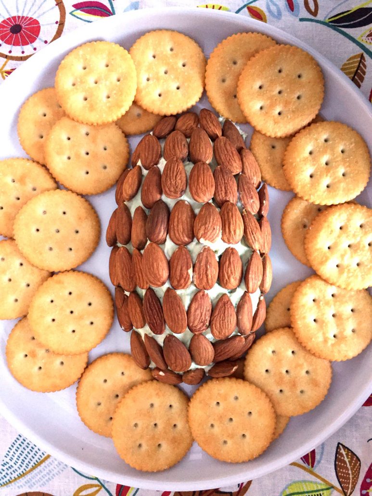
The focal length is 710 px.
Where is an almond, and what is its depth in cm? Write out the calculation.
Position in the image: (223, 318)
Edge pixels: (221, 339), (225, 293)
Size in the image = √((225 - 221)² + (339 - 293)²) = 46 px
Actual size ≈ 2.2 cm
Distance = focal length × actual size / size in the image = 710 × 2.2 / 46 = 34.0 cm
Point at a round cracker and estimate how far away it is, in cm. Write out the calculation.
Position in the image: (280, 90)
Edge pixels: (263, 134), (297, 47)
Size in the image = √((297 - 263)² + (134 - 47)²) = 93 px
Actual size ≈ 5.0 cm
Distance = focal length × actual size / size in the image = 710 × 5.0 / 93 = 38.2 cm
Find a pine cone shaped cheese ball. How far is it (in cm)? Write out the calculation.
Position in the image: (189, 249)
Edge pixels: (187, 382), (193, 112)
Size in the image = √((193 - 187)² + (382 - 112)²) = 270 px
Actual size ≈ 13.3 cm
Distance = focal length × actual size / size in the image = 710 × 13.3 / 270 = 35.0 cm
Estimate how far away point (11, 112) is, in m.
0.402
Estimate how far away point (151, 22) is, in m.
0.387
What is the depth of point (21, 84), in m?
0.397
